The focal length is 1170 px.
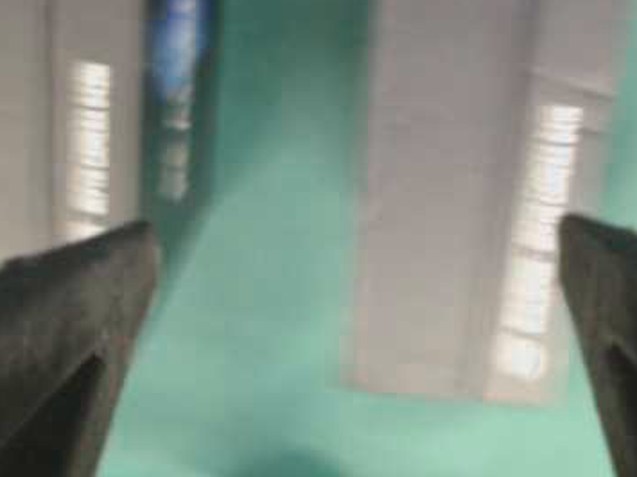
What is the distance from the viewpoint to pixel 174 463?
0.431 metres

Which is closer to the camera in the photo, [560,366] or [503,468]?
[560,366]

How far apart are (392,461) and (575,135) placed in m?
0.193

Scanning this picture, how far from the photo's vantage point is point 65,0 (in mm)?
257

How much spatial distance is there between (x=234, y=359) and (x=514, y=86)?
0.605 feet

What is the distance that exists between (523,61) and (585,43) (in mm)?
14

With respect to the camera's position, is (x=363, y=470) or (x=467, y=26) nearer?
(x=467, y=26)

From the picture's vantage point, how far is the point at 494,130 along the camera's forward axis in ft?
0.850

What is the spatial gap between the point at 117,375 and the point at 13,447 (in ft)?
0.070

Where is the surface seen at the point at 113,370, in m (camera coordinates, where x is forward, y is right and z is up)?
(0.144, -0.025, -0.016)

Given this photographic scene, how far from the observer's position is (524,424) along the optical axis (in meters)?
0.404

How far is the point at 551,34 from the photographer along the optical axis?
247 mm

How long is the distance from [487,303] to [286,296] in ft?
0.400

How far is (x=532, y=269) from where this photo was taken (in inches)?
10.81

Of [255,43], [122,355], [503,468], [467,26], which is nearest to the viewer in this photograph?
[122,355]

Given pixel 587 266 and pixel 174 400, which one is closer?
pixel 587 266

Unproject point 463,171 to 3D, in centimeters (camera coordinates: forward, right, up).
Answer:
(26.5, 3.3, 1.5)

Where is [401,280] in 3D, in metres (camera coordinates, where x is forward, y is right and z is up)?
(0.280, 0.020, -0.010)

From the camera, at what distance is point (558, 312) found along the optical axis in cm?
28.0

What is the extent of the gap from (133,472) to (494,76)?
0.244 metres

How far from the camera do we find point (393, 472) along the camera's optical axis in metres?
0.421

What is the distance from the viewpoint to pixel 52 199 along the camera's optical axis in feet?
0.925

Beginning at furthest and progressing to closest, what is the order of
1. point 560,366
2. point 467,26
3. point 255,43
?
point 255,43
point 560,366
point 467,26
